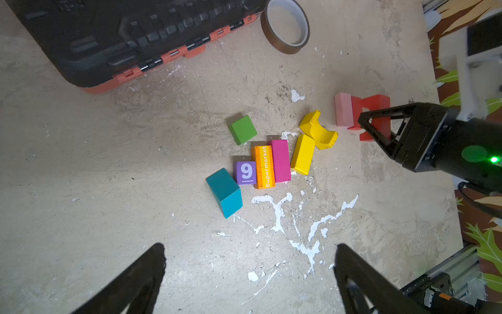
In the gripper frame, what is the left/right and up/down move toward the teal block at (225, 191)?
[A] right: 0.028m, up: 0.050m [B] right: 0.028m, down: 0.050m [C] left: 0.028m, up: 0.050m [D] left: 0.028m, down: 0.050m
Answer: D
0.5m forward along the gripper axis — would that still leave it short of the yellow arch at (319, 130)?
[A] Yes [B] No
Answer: B
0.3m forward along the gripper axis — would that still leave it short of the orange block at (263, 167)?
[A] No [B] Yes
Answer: A
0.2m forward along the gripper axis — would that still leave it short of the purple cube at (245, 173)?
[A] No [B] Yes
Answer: A
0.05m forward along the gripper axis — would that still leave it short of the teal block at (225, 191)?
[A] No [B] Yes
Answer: B
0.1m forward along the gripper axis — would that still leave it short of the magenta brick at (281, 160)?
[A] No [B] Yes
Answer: B
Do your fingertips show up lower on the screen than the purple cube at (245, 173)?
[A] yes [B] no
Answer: A
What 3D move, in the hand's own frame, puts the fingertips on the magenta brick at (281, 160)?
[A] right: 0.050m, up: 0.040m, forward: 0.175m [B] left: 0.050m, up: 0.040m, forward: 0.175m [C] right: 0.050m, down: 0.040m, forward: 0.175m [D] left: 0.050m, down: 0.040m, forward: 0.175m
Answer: C
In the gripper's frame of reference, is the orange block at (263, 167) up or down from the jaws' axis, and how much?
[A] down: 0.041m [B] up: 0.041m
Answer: A
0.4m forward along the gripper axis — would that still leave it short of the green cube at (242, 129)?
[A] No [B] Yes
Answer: A
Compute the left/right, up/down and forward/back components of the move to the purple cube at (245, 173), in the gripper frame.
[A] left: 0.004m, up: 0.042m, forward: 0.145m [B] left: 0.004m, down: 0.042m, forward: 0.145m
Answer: B
